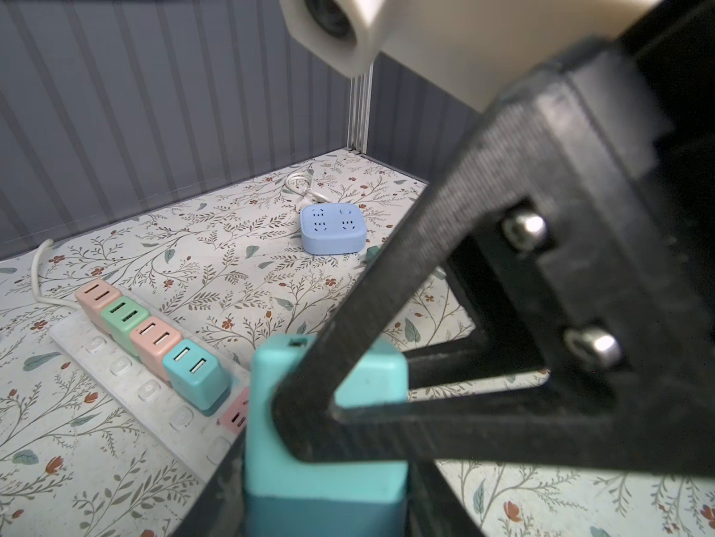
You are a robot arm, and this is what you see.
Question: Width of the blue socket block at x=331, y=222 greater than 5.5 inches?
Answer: nope

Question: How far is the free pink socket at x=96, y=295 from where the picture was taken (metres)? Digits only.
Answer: 0.274

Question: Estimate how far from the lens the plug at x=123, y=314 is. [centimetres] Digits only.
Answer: 25.7

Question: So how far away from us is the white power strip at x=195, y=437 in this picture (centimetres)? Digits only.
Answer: 22.9

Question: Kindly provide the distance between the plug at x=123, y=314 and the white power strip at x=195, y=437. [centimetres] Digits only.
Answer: 11.5

